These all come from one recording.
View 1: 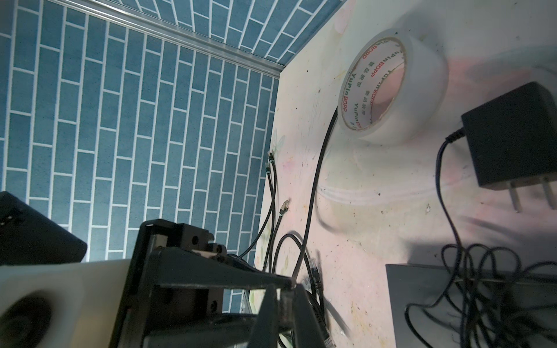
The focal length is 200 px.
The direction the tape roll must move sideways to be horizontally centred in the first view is left.
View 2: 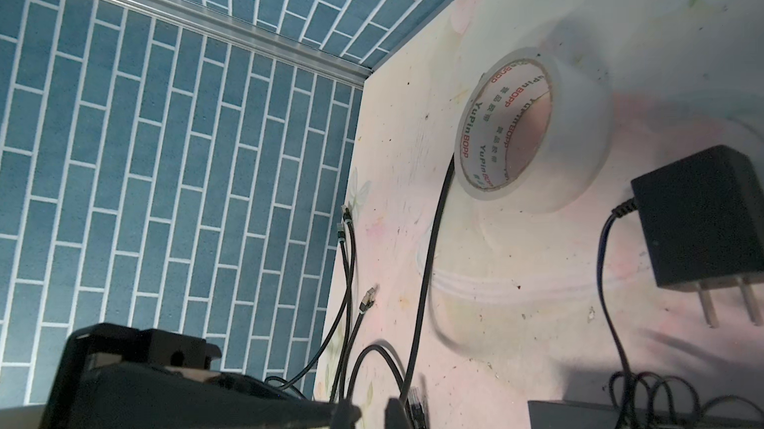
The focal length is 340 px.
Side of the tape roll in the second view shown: right.
